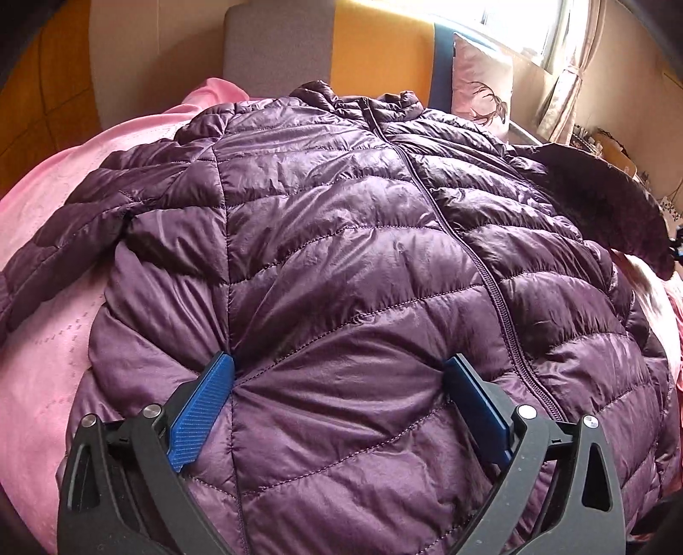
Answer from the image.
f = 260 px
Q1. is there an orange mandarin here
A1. no

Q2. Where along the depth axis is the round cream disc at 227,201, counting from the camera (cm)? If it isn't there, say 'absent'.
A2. absent

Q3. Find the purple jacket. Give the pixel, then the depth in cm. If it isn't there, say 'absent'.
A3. 342,239, 12.8 cm

